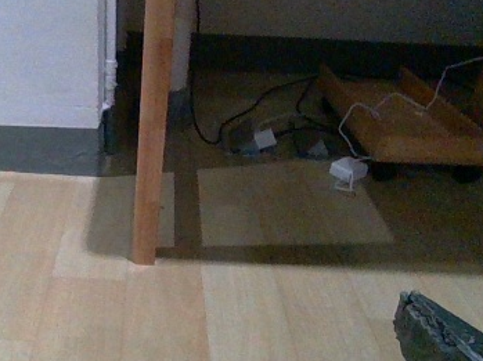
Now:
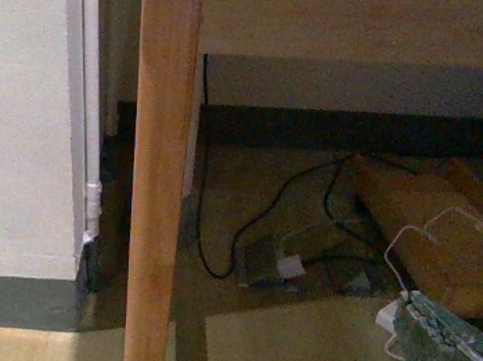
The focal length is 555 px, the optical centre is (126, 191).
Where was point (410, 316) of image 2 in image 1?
on the gripper
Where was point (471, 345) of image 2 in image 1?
on the gripper
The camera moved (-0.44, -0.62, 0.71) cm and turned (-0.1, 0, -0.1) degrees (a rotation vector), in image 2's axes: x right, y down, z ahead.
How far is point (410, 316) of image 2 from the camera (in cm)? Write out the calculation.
Match in image 1: it moves with the camera, so can't triangulate
Depth ≈ 9.8 cm
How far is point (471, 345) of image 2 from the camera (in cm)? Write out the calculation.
Match in image 1: it moves with the camera, so can't triangulate
Depth ≈ 8.3 cm
